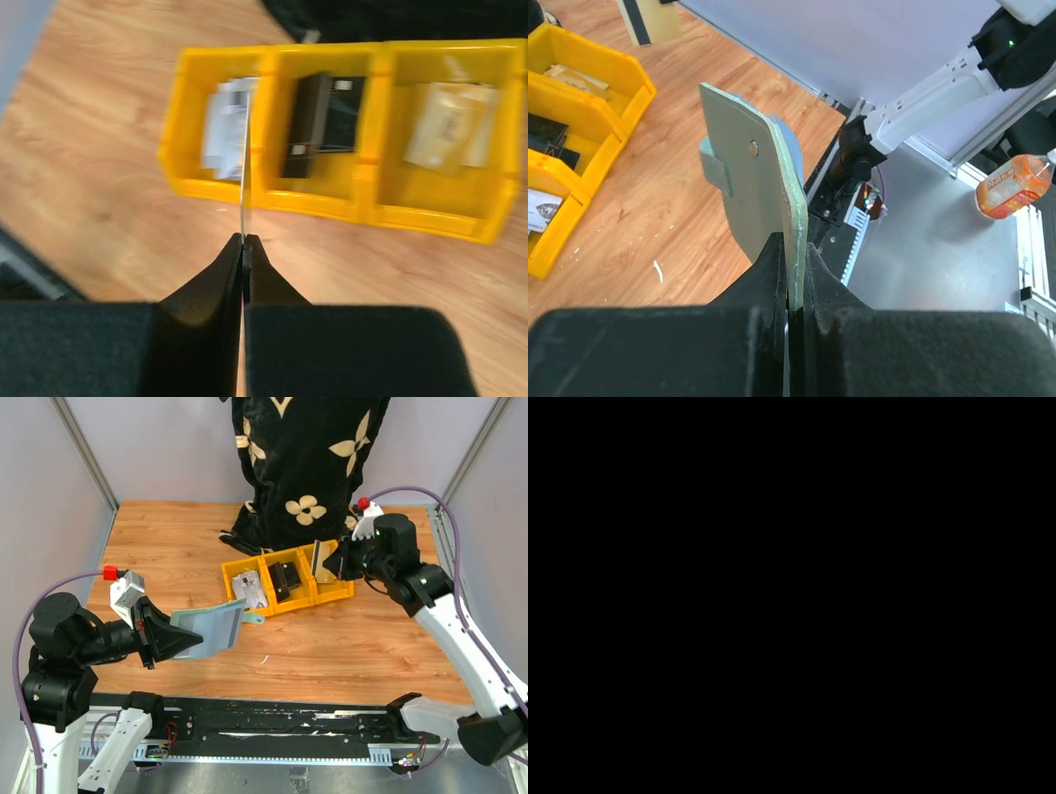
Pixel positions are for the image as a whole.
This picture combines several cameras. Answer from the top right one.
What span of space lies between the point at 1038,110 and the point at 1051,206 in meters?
0.752

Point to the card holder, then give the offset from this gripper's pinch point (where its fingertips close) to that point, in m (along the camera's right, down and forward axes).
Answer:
[759, 186], offset (-0.016, -0.025, 0.006)

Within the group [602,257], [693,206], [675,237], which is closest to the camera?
[602,257]

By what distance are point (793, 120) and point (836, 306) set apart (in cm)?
71.5

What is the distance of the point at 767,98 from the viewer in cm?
77.5

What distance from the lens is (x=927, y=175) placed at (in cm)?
84.8

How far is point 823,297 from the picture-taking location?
0.285ft

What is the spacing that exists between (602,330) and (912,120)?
56.6 centimetres

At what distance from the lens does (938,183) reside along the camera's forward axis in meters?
0.850

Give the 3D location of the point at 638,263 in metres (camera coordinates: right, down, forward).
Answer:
(-0.210, 0.089, 0.489)

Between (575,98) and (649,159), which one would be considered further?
(649,159)

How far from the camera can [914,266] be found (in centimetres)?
67.6

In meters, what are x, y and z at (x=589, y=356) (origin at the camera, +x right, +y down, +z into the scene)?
(-0.018, 0.014, 0.032)

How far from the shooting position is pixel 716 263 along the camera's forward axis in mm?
531

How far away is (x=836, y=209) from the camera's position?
671 millimetres

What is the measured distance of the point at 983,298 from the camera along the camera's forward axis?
2.302 feet

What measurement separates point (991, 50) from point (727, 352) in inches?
21.05

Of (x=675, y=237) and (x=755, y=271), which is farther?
(x=675, y=237)
